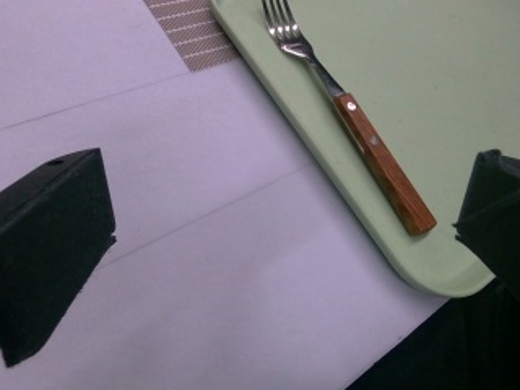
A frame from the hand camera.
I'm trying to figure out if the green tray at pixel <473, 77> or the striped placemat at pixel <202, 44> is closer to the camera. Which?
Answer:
striped placemat
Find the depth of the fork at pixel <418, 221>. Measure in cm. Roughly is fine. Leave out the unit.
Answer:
20
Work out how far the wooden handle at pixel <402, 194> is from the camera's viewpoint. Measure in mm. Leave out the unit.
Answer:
204
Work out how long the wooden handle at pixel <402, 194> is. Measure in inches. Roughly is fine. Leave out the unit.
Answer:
4
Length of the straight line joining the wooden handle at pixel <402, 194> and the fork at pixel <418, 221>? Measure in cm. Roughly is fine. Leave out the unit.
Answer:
2
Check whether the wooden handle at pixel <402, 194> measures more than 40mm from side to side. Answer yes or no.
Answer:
No.
